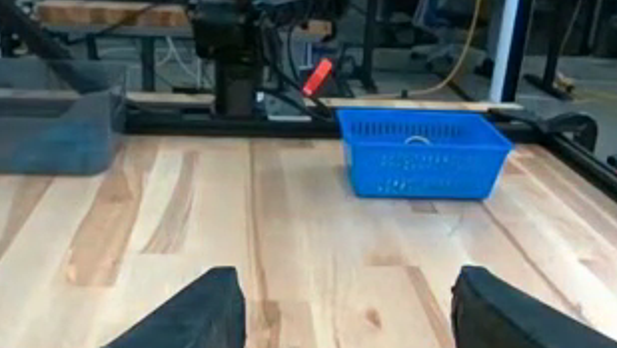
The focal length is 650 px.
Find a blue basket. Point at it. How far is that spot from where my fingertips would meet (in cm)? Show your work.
Where the fingertips would meet: pixel (359, 300), depth ~ 10.9 cm
Blue basket: pixel (426, 155), depth ~ 58.1 cm
Ahead = object depth - fingertip depth = 58.1 - 10.9 = 47.2 cm
Right of the fingertips ~ 10.5 cm
Down from the fingertips ~ -4.9 cm
Distance = sqrt(ahead**2 + right**2 + down**2) = sqrt(47.2**2 + 10.5**2 + (-4.9)**2) = 48.6 cm
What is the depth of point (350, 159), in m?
0.608
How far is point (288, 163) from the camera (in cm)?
68.3
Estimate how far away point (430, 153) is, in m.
0.579
